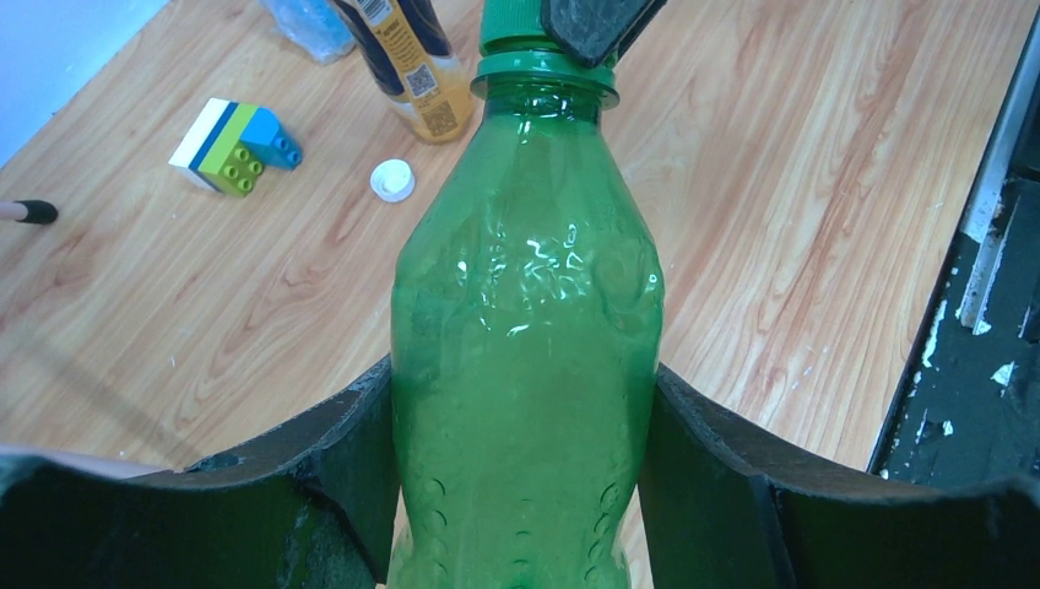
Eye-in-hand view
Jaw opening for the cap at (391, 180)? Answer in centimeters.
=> 3.0
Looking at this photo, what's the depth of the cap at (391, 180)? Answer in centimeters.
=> 38.2
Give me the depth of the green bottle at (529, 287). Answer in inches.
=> 3.8
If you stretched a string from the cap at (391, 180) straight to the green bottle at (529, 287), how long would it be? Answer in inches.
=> 12.3
